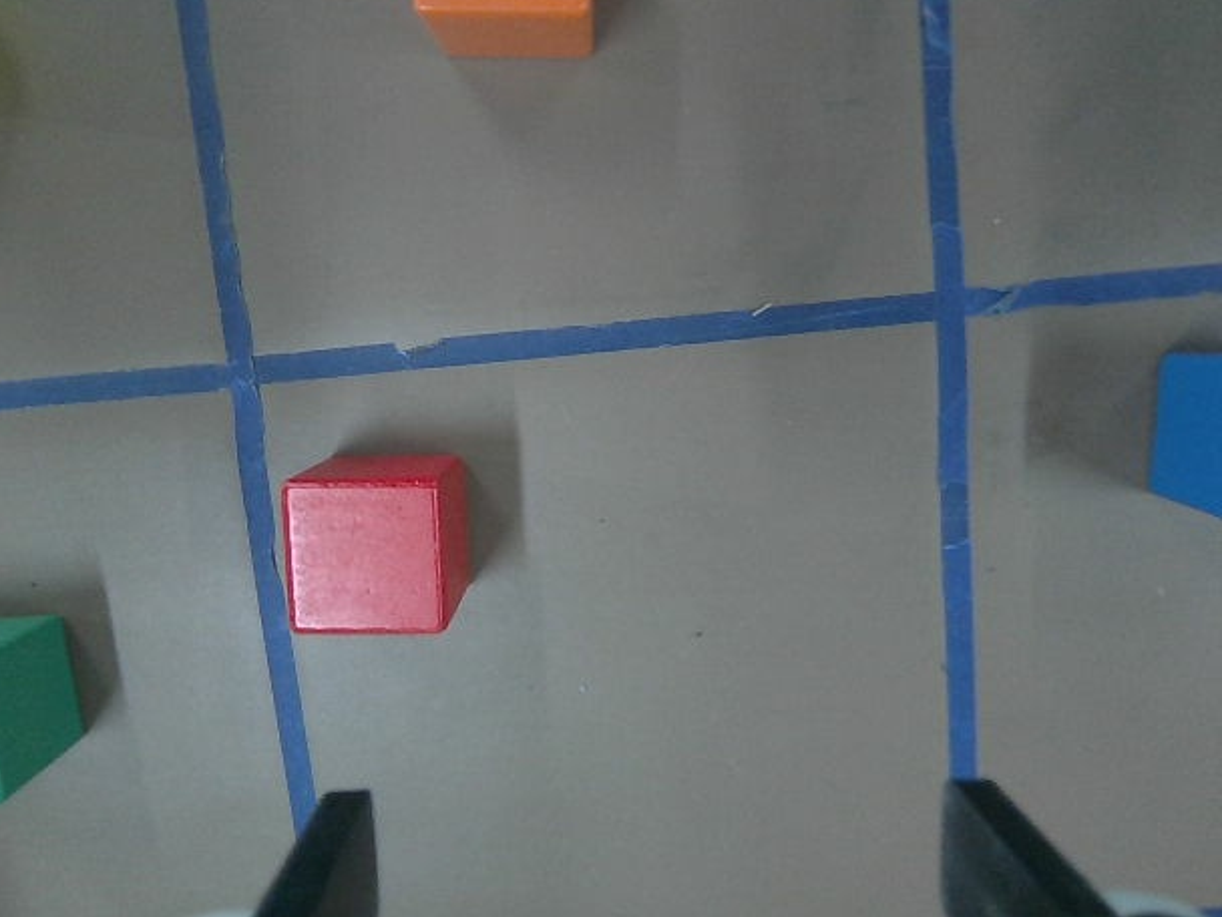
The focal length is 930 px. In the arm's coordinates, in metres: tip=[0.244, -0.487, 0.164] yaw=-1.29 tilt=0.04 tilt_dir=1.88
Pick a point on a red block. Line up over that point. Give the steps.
Red block: pixel (374, 527)
Spot straight below the gripper: (638, 584)
Gap right in the image ≈ -0.081 m
Gap up in the image ≈ 0.031 m
Image right, in the arm's axes = (cos(yaw), sin(yaw)) = (cos(-1.29), sin(-1.29)) = (0.277, -0.961)
Image up, in the arm's axes = (-sin(yaw), cos(yaw)) = (0.961, 0.277)
Move = gap right × image right + gap up × image up = -0.081 × (0.277, -0.961) + 0.031 × (0.961, 0.277) = (0.007, 0.086) m
Goal = tip + move = (0.244, -0.487) + (0.007, 0.086) = (0.251, -0.401) m
Length of the move = √(0.007² + 0.086²) = 0.086 m
Lined up already (within 0.02 m)? 0.086 ≥ 0.02, so no
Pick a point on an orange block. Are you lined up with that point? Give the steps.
Orange block: pixel (479, 21)
Spot straight below the gripper: (638, 584)
Gap right in the image ≈ -0.045 m
Gap up in the image ≈ 0.179 m
Image right, in the arm's axes = (cos(yaw), sin(yaw)) = (cos(-1.29), sin(-1.29)) = (0.277, -0.961)
Image up, in the arm's axes = (-sin(yaw), cos(yaw)) = (0.961, 0.277)
Move = gap right × image right + gap up × image up = -0.045 × (0.277, -0.961) + 0.179 × (0.961, 0.277) = (0.160, 0.093) m
Goal = tip + move = (0.244, -0.487) + (0.160, 0.093) = (0.404, -0.394) m
Length of the move = √(0.160² + 0.093²) = 0.185 m
Lined up (within 0.02 m)? 0.185 ≥ 0.02, so no
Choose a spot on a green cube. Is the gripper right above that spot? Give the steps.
Green cube: pixel (9, 718)
Spot straight below the gripper: (638, 584)
Gap right in the image ≈ -0.210 m
Gap up in the image ≈ -0.035 m
Image right, in the arm's axes = (cos(yaw), sin(yaw)) = (cos(-1.29), sin(-1.29)) = (0.277, -0.961)
Image up, in the arm's axes = (-sin(yaw), cos(yaw)) = (0.961, 0.277)
Move = gap right × image right + gap up × image up = -0.210 × (0.277, -0.961) + (-0.035) × (0.961, 0.277) = (-0.092, 0.192) m
Goal = tip + move = (0.244, -0.487) + (-0.092, 0.192) = (0.152, -0.295) m
Length of the move = √((-0.092)² + 0.192²) = 0.213 m
Lined up (within 0.02 m)? 0.213 ≥ 0.02, so no
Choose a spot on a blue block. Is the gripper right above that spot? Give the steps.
Blue block: pixel (1188, 423)
Spot straight below the gripper: (638, 584)
Gap right in the image ≈ 0.180 m
Gap up in the image ≈ 0.056 m
Image right, in the arm's axes = (cos(yaw), sin(yaw)) = (cos(-1.29), sin(-1.29)) = (0.277, -0.961)
Image up, in the arm's axes = (-sin(yaw), cos(yaw)) = (0.961, 0.277)
Move = gap right × image right + gap up × image up = 0.180 × (0.277, -0.961) + 0.056 × (0.961, 0.277) = (0.104, -0.157) m
Goal = tip + move = (0.244, -0.487) + (0.104, -0.157) = (0.348, -0.644) m
Length of the move = √(0.104² + (-0.157)²) = 0.188 m
Lined up (within 0.02 m)? 0.188 ≥ 0.02, so no
